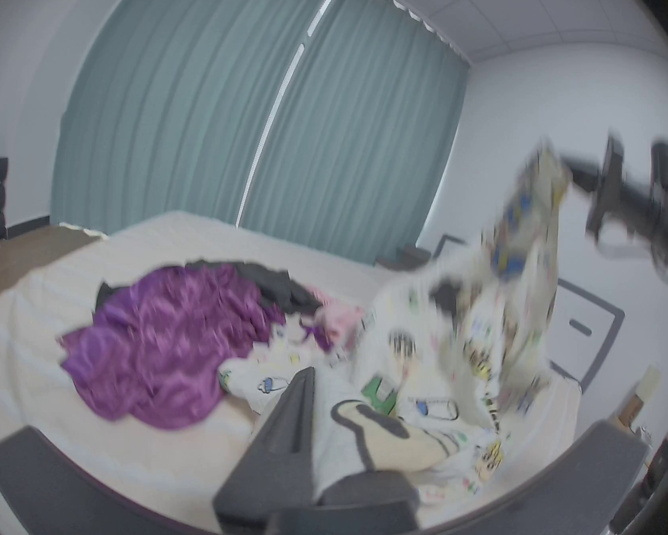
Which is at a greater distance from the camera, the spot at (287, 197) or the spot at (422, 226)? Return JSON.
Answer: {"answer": "spot at (422, 226)"}
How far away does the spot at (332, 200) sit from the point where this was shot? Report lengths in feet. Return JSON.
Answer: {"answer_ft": 5.2}
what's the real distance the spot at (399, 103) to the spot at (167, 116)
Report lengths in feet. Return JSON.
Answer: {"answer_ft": 5.9}
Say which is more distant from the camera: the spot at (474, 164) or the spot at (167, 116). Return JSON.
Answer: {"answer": "spot at (474, 164)"}
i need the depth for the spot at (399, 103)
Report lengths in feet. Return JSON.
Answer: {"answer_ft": 4.7}
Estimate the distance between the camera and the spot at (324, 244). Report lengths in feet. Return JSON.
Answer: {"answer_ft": 5.5}
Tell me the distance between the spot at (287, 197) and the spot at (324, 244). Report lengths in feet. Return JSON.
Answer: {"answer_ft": 1.6}
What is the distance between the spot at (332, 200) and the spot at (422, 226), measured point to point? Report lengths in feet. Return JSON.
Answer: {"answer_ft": 3.3}
